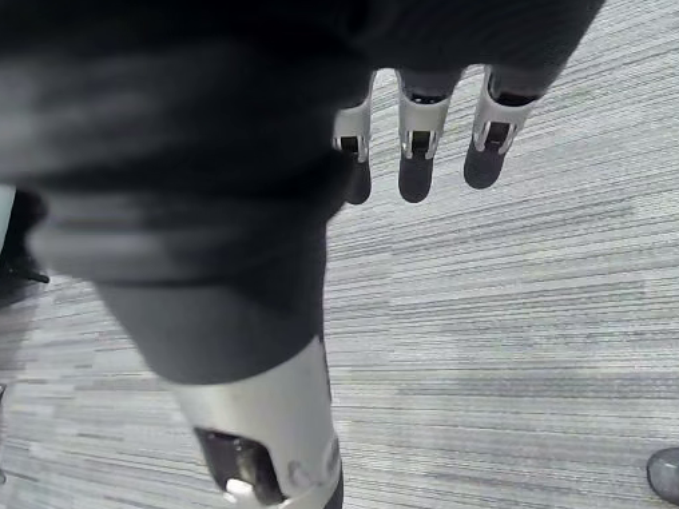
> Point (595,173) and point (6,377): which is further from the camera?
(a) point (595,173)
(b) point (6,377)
b
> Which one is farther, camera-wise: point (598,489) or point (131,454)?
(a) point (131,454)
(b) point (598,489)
a
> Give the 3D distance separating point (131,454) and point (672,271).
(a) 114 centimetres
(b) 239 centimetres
a
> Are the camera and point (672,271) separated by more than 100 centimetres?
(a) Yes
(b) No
b
